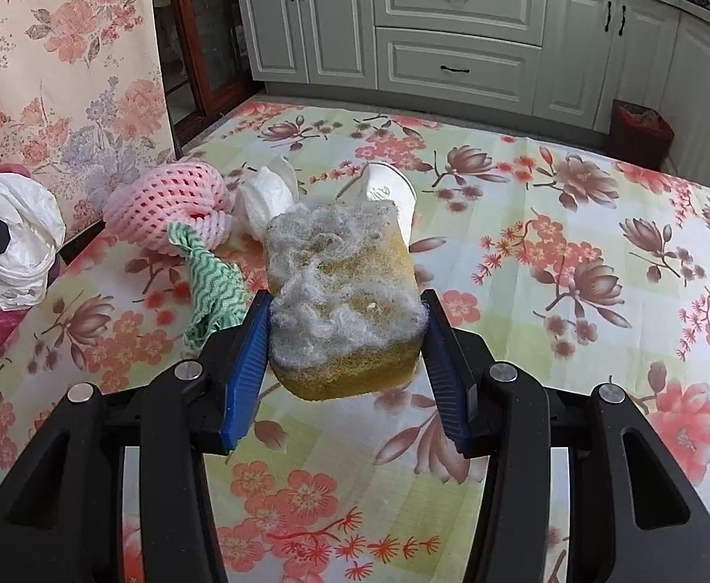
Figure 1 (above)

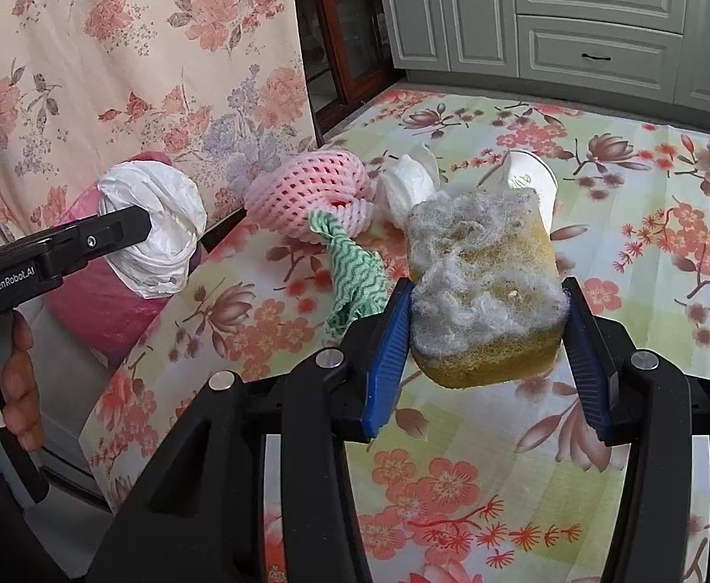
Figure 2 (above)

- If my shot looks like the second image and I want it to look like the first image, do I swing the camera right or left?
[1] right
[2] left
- 1
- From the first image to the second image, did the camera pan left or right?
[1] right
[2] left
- 2
